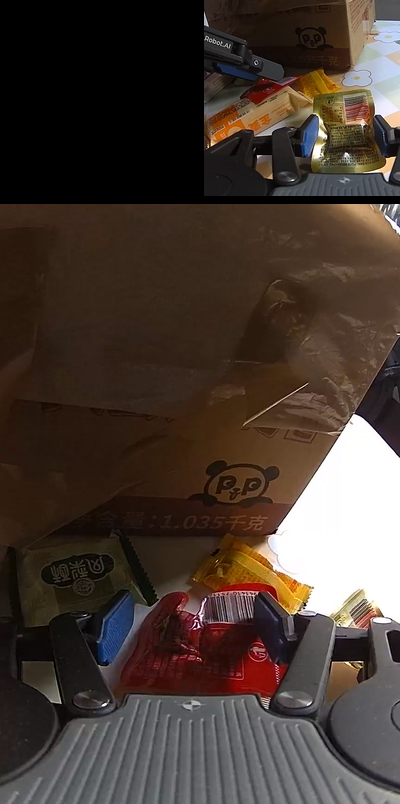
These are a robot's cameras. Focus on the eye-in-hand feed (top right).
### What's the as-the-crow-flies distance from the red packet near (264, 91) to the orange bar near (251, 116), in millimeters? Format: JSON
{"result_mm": 36}

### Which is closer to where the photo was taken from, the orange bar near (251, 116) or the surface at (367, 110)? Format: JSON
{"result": "surface at (367, 110)"}

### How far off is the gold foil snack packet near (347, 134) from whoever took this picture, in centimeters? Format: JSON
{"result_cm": 14.4}

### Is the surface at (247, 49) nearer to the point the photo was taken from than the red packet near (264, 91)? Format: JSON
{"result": true}

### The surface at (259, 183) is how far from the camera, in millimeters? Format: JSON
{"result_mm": 59}

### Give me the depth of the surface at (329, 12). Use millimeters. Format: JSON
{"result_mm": 224}

